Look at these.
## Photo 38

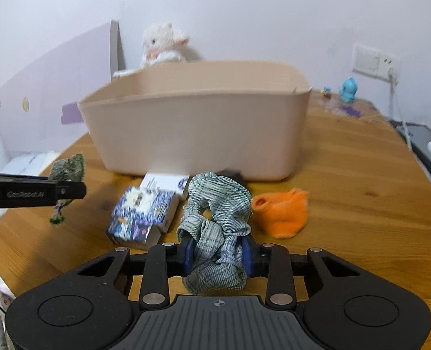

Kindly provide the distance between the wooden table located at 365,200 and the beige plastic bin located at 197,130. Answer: Close to 21.9 cm.
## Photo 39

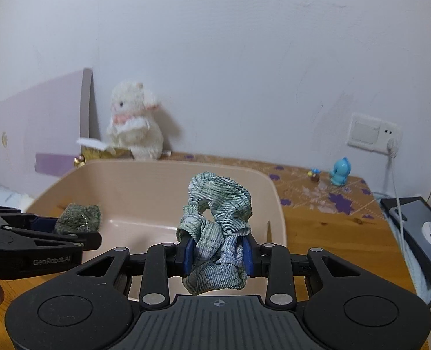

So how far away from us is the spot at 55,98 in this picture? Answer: Roughly 59.1 cm from the viewpoint.
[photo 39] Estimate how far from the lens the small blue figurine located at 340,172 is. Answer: It's roughly 46.3 cm from the lens.
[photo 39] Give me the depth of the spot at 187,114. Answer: 58.2 cm from the camera.
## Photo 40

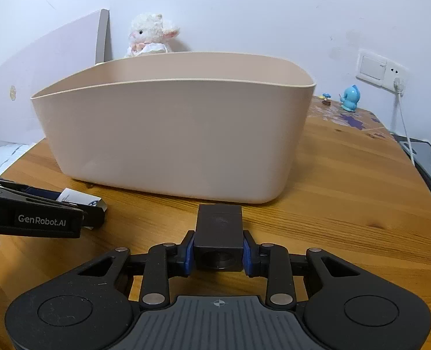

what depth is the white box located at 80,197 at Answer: About 18.4 cm from the camera.
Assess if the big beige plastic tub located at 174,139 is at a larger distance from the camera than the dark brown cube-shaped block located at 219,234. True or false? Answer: true
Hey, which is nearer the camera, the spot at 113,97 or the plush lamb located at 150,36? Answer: The spot at 113,97 is closer.
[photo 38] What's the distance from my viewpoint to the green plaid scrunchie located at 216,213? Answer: Somewhere near 12.8 cm.
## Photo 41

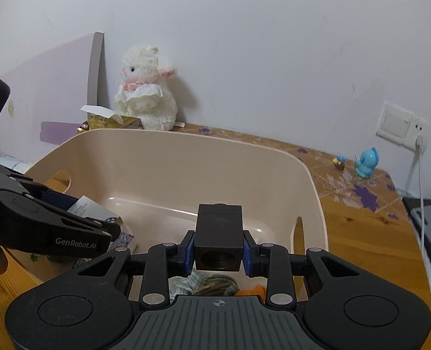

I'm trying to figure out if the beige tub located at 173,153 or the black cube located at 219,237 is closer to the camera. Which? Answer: The black cube is closer to the camera.
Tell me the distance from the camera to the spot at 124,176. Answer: It's 29.8 cm away.
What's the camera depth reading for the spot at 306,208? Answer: The camera is 18.0 cm from the spot at 306,208.
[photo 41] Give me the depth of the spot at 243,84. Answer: Depth: 48.1 cm.
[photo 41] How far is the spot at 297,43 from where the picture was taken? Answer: Roughly 38.6 cm.
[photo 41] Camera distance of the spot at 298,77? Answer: About 42.6 cm.
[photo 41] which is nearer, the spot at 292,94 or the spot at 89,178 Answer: The spot at 89,178 is closer.
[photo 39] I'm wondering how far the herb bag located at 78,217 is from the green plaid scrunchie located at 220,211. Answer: Approximately 16.5 cm.
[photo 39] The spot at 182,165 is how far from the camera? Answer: Close to 29.8 cm.
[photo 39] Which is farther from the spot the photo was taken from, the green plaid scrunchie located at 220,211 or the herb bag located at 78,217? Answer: The herb bag sits farther back.
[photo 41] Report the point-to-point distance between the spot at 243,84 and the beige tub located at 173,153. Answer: roughly 31.1 cm
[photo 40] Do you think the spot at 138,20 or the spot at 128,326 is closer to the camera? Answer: Closer: the spot at 128,326
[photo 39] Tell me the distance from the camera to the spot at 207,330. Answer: The spot at 207,330 sits about 4.4 cm away.
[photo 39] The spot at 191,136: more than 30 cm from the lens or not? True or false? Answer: true
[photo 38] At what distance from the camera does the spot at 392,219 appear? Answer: It's 19.3 cm away.
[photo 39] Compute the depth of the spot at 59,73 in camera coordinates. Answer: Close to 60.3 cm.
